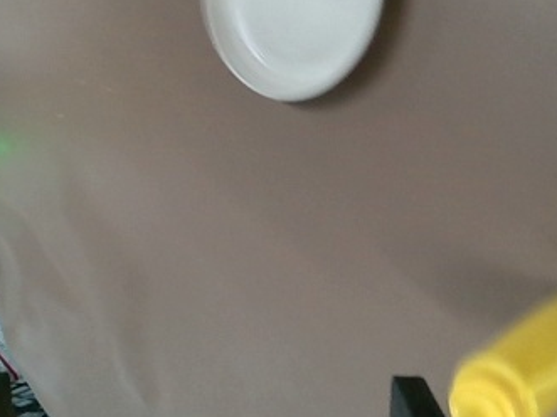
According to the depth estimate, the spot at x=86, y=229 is 89.4 cm from the camera.
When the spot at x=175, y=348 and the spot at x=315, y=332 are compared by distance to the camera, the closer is the spot at x=315, y=332.
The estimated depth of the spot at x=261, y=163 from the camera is 64.3 cm.
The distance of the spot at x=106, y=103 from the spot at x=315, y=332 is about 40.5 cm.
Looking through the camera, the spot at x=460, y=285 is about 51.3 cm away.
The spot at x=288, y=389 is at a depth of 66.4 cm.
